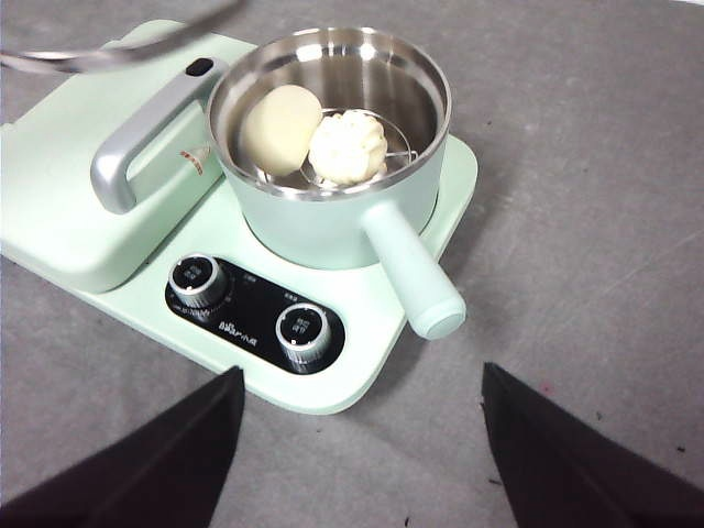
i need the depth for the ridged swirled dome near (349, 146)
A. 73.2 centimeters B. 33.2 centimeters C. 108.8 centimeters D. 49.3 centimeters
B.
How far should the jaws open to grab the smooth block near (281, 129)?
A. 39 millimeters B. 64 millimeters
B.
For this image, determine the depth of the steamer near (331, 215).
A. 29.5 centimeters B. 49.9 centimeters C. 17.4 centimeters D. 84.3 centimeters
A.
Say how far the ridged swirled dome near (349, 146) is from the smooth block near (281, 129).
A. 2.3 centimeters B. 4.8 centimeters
B.
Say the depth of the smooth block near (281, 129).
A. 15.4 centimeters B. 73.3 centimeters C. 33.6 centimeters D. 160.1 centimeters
C.
